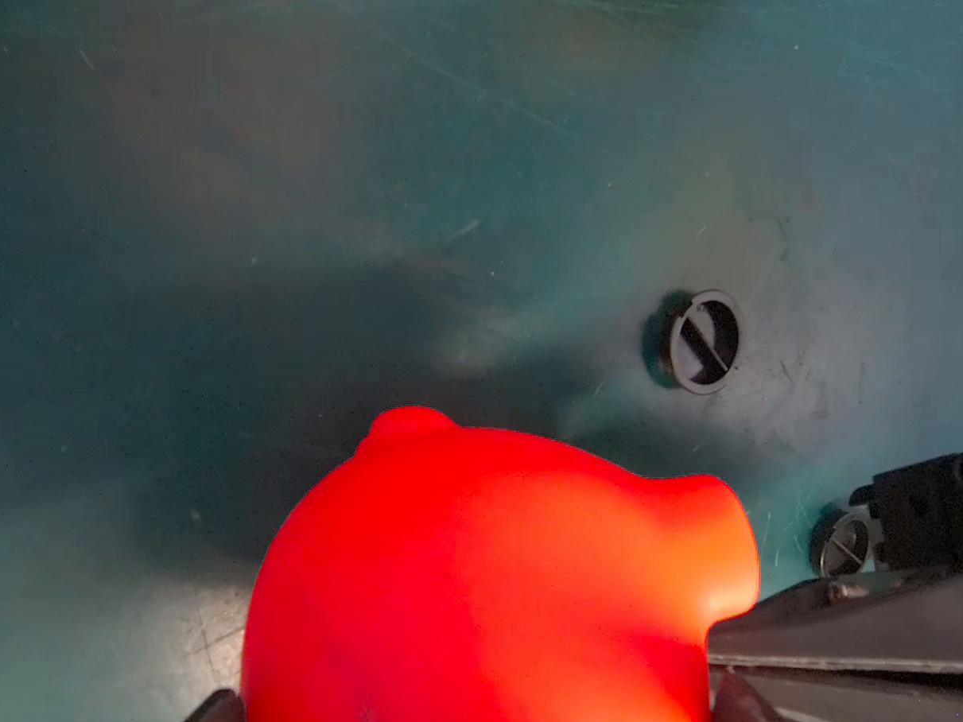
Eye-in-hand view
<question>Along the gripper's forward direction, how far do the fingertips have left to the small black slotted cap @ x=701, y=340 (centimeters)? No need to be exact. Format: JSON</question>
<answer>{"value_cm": 11}</answer>
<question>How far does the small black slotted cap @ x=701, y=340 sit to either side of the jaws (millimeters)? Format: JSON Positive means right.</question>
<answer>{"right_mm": 82}</answer>
